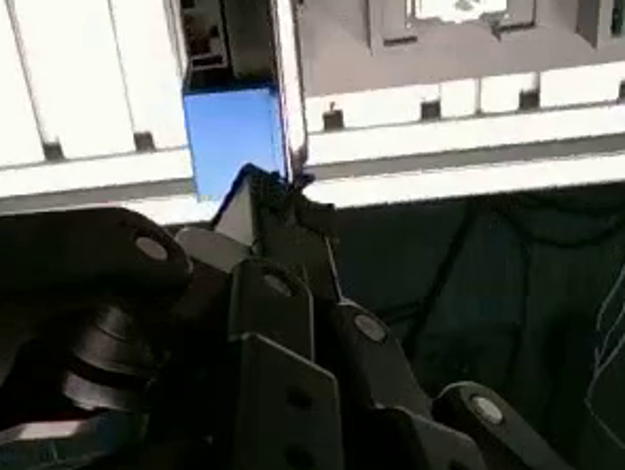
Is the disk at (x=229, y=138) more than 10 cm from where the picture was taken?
yep
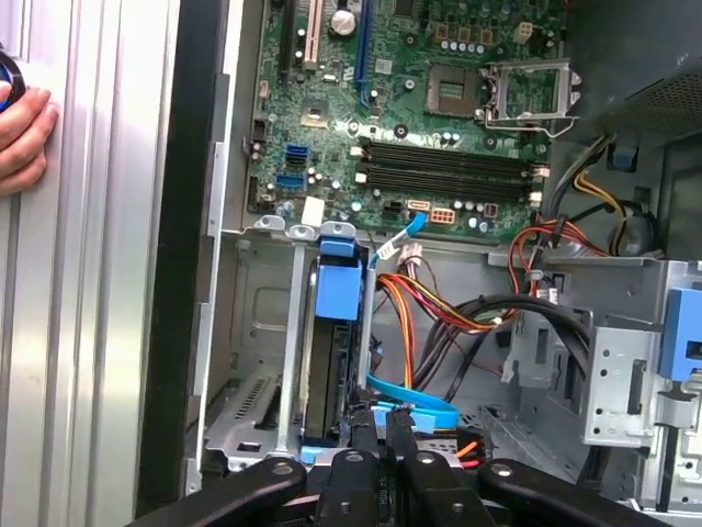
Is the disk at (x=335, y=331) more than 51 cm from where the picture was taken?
nope
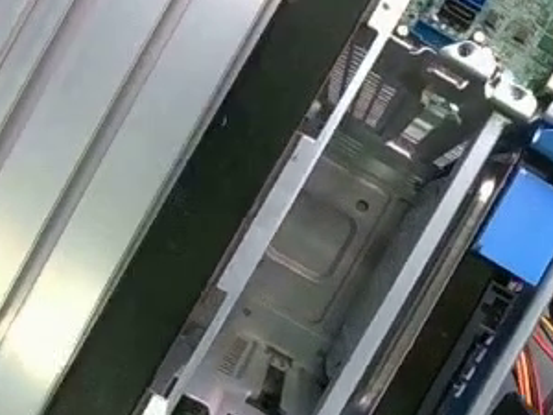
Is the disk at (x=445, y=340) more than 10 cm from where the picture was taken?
yep
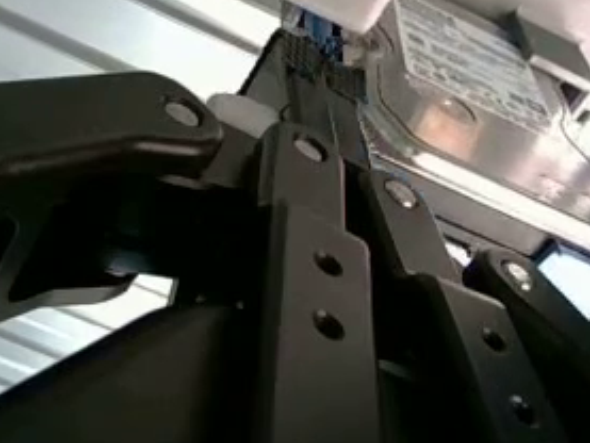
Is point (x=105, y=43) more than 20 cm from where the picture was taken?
yep
